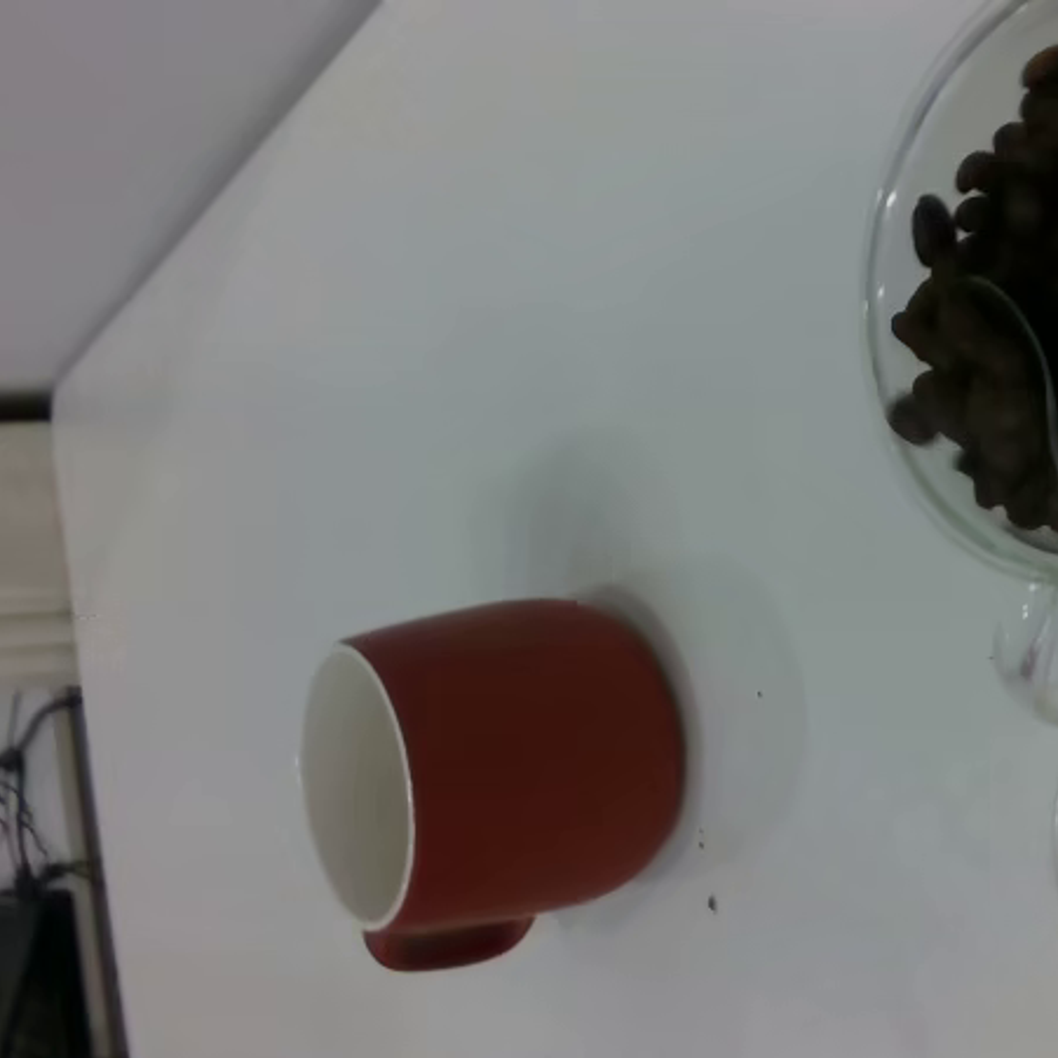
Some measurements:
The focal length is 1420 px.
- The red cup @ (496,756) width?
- 11 cm
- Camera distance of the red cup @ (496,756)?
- 37 cm
